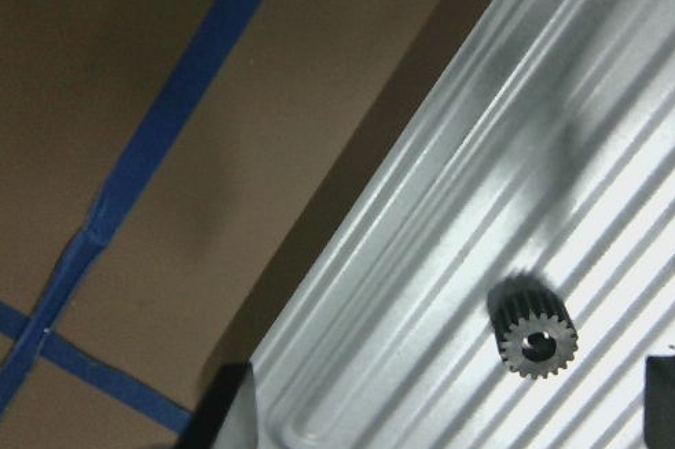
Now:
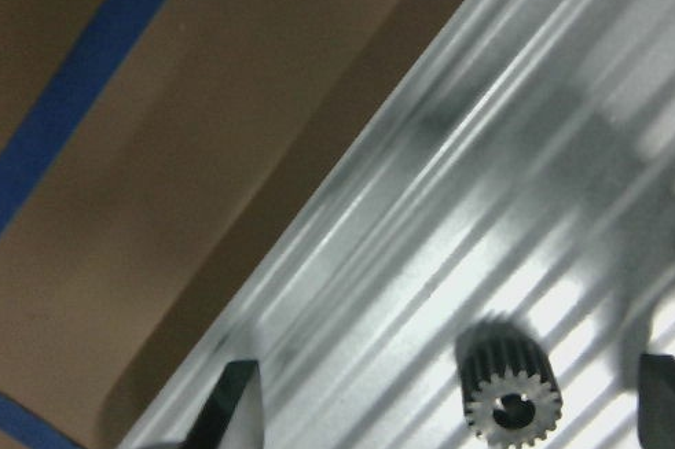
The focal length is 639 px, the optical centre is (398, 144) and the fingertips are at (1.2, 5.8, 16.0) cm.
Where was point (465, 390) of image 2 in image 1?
[498, 333]
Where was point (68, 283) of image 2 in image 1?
[169, 273]
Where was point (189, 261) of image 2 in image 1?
[266, 250]
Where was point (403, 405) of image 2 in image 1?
[448, 352]
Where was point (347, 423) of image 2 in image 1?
[403, 371]
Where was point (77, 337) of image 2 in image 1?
[179, 317]
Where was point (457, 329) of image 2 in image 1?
[488, 286]
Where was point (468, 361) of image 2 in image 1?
[498, 311]
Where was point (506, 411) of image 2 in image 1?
[532, 347]
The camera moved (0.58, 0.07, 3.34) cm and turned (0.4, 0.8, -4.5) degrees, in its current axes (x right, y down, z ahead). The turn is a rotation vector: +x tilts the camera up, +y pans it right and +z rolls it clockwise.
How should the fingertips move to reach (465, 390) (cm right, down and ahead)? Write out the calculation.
Match in image 1: (498, 333)
Lens distortion: small
Corrected for the turn = (498, 333) rotated by (-0.4, -0.8, 4.5) degrees = (474, 344)
Parallax in y = 344 - 390 = -46 px
Pixels from centre = 344 - 144 = 200 px
Depth = (focal length · move down - pixels from centre · move ahead) / parallax = (639 · 0.07 - 200 · 3.34) / (-46) = (44.73 - 668) / (-46) = -623.27 / (-46) = 13.5 cm
Right of the camera = (x - centre x) · depth / focal length = (465 - 398) · 13.5 / 639 = 1.4 cm
Down from the camera = (y - centre y) · depth / focal length = (390 - 144) · 13.5 / 639 = 5.2 cm
From the fingertips = (right, down, depth) - fingertips = (1.4, 5.2, 13.5) - (1.2, 5.8, 16.0) = (0.2, -0.6, -2.5) cm
Between the fingers? yes
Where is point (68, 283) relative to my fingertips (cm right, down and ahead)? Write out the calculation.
Match in image 1: (169, 273)
Lens distortion: small
Corrected for the turn = (169, 273) rotated by (-0.4, -0.8, 4.5) degrees = (149, 259)
Parallax in x = 149 - 68 = 81 px
Pixels from centre = 149 - 398 = -249 px
Depth = (focal length · move right - pixels from centre · move ahead) / parallax = (639 · 0.58 - (-249) · 3.34) / 81 = (370.62 - (-831.66)) / 81 = 1202.28 / 81 = 14.8 cm
Right of the camera = (x - centre x) · depth / focal length = (68 - 398) · 14.8 / 639 = -7.6 cm
Down from the camera = (y - centre y) · depth / focal length = (283 - 144) · 14.8 / 639 = 3.2 cm
From the fingertips = (right, down, depth) - fingertips = (-7.6, 3.2, 14.8) - (1.2, 5.8, 16.0) = (-8.8, -2.6, -1.2) cm
Between the fingers? no
